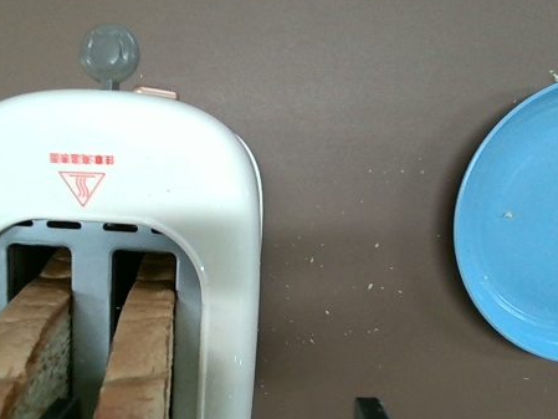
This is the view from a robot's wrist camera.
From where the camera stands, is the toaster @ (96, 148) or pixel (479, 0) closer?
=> The toaster @ (96, 148).
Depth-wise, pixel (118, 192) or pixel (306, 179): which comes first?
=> Pixel (118, 192).
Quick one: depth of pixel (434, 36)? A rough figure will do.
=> 341 millimeters.
